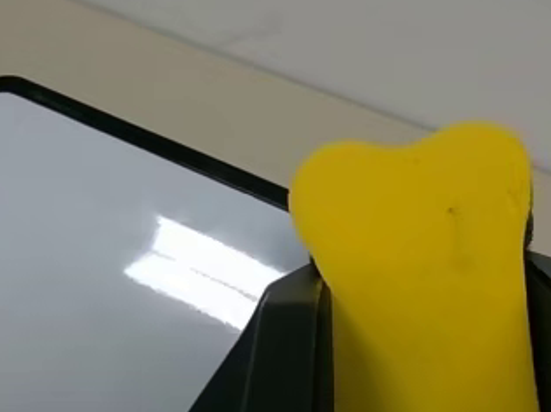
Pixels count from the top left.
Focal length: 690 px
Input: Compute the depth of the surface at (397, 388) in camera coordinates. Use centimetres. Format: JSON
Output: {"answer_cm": 8.5}
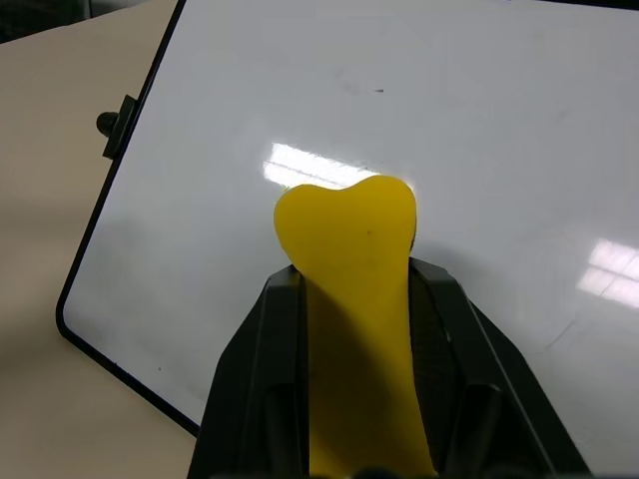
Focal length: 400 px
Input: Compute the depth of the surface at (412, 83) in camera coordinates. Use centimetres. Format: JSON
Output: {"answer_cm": 14.7}
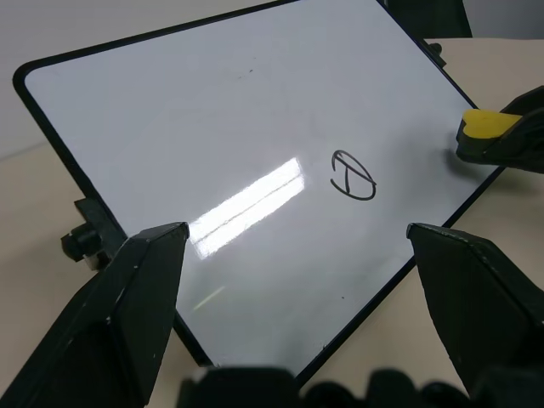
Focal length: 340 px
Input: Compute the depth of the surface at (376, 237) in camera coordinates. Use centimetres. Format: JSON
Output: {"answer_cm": 19.3}
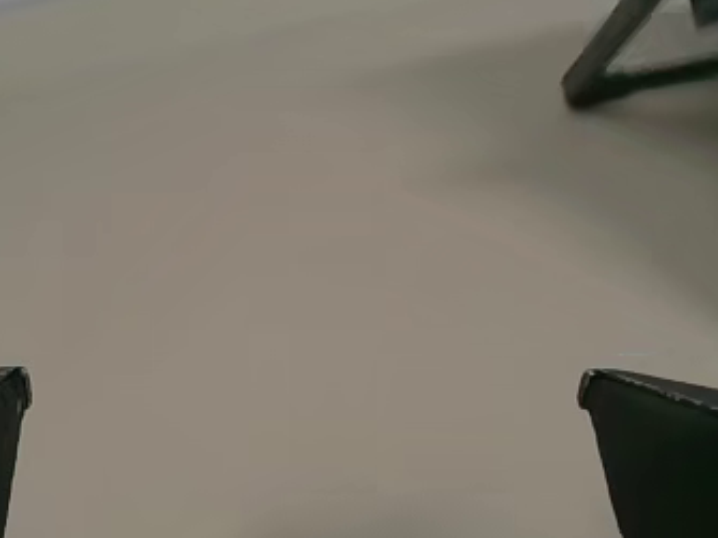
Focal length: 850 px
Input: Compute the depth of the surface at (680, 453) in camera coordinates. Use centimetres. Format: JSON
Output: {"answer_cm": 8.7}
